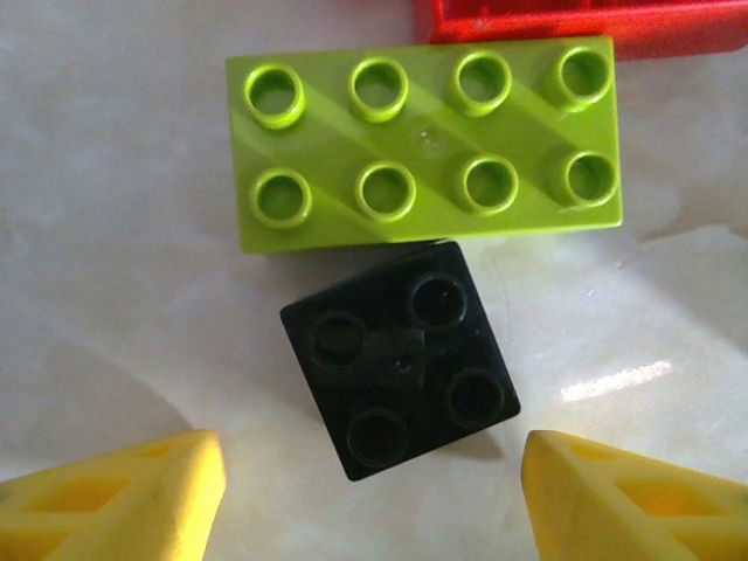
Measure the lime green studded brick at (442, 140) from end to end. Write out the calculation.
Physical size ≈ 6.2 cm
Edges: (232, 155), (616, 128)
Apparent size = √((616 − 232)² + (155 − 128)²) = 385 px
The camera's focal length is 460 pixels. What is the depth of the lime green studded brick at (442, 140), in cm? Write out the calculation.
Depth = focal length × physical size ÷ apparent size = 460 × 6.2 ÷ 385 = 7.4 cm
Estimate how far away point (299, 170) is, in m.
0.07
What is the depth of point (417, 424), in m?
0.08
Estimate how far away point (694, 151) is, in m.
0.10
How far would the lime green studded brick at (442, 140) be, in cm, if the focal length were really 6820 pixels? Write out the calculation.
Depth = focal length × physical size ÷ apparent size = 6820 × 6.2 ÷ 385 = 109.8 cm
